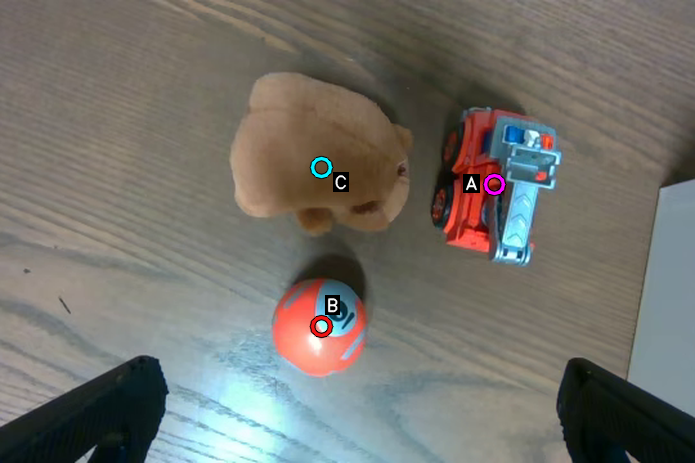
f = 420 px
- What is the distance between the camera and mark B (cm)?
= 23.4
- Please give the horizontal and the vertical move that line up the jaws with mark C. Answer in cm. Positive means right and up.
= [-1.7, +0.7]
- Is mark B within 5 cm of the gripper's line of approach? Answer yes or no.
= No.
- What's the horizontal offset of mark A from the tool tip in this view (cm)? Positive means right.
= +8.1
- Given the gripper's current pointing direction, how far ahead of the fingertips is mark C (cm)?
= 13.8
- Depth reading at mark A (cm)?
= 24.2
